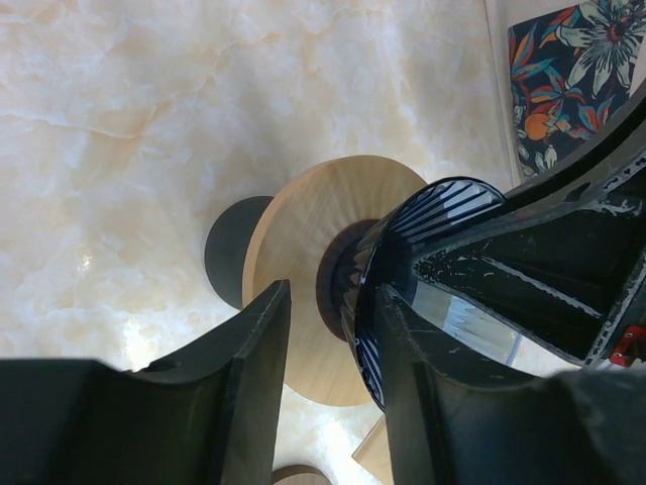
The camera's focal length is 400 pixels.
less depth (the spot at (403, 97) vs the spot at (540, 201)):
The spot at (540, 201).
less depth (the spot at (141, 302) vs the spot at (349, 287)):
The spot at (349, 287).
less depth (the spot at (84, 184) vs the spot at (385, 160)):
The spot at (385, 160).
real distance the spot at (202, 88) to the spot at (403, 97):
7.2 in.
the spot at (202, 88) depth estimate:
11.0 in.
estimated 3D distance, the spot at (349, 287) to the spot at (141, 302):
7.3 in.
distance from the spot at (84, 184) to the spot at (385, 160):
7.6 in.
